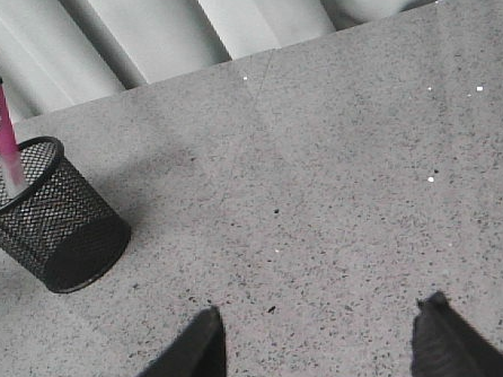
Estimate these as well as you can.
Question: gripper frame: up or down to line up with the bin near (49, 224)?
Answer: down

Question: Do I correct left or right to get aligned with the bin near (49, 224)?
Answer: left

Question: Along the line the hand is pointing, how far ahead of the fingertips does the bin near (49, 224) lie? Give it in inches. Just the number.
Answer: 11.1

